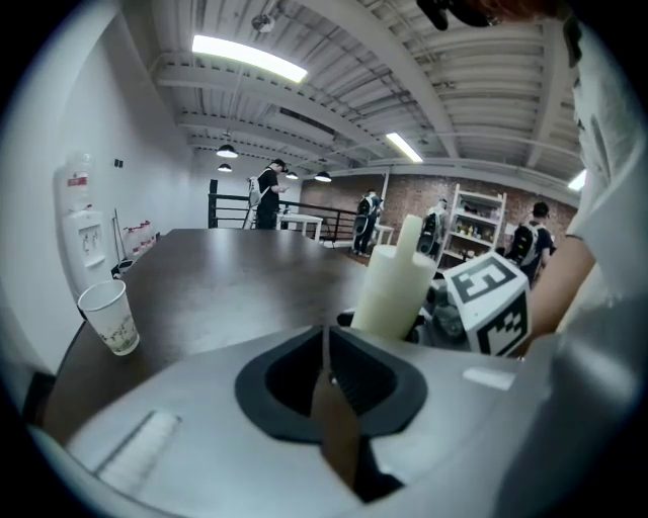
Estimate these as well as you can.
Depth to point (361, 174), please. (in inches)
183.7 inches
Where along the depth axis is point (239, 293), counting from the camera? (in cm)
31.8 centimeters
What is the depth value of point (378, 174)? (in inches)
166.7 inches
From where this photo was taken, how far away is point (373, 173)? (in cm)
434.4 centimeters
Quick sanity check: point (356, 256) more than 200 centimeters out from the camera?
yes
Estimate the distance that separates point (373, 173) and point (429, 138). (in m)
2.118 meters
